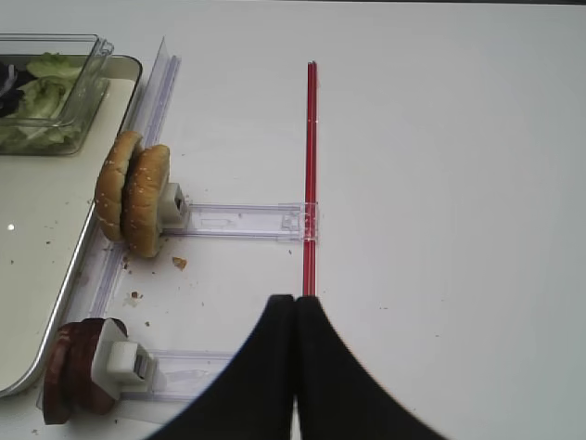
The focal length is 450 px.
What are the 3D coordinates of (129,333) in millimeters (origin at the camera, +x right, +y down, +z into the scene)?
(-122, 85, 344)

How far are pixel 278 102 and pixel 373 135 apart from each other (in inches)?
4.29

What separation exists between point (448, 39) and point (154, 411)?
20.03 inches

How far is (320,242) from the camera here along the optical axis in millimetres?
383

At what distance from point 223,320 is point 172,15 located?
1.377 feet

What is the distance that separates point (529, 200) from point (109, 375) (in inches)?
14.53

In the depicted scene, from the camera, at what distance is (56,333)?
12.76 inches

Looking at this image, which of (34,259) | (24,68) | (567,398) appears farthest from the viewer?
(24,68)

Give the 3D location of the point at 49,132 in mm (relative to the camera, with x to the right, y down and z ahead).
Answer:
(-223, -81, 418)

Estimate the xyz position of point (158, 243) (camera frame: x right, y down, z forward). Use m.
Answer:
(-0.110, 0.019, 0.371)

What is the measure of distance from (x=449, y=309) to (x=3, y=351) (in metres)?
0.33

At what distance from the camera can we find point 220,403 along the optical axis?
71 millimetres

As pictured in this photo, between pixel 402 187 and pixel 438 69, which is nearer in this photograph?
pixel 402 187

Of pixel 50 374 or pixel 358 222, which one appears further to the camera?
pixel 358 222

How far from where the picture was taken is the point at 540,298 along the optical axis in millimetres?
356

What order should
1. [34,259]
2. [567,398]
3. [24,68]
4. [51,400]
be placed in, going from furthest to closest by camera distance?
[24,68] > [34,259] > [567,398] > [51,400]

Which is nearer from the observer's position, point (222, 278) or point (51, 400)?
point (51, 400)

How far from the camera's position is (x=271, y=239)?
1.267 ft

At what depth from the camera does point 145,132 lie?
0.46 m

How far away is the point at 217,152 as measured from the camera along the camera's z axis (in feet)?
1.45

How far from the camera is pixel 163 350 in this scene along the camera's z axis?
0.33 meters

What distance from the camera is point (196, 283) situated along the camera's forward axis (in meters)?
0.36

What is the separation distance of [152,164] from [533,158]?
0.35m
